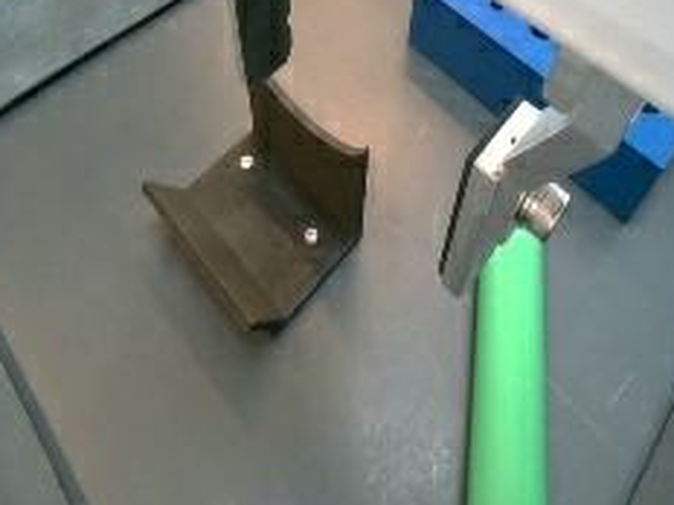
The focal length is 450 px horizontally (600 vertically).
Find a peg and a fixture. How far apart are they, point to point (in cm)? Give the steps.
Peg: at (506, 404), depth ≈ 26.1 cm
Fixture: at (260, 222), depth ≈ 34.3 cm
Gap across the image ≈ 17.5 cm
Depth gap = 34.3 − 26.1 = 8.2 cm
Distance = √(gap across the image² + depth gap²) = √(17.5² + 8.2²) = 19.3 cm
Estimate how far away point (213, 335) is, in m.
0.311
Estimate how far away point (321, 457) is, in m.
0.277
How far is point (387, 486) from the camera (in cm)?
27.0
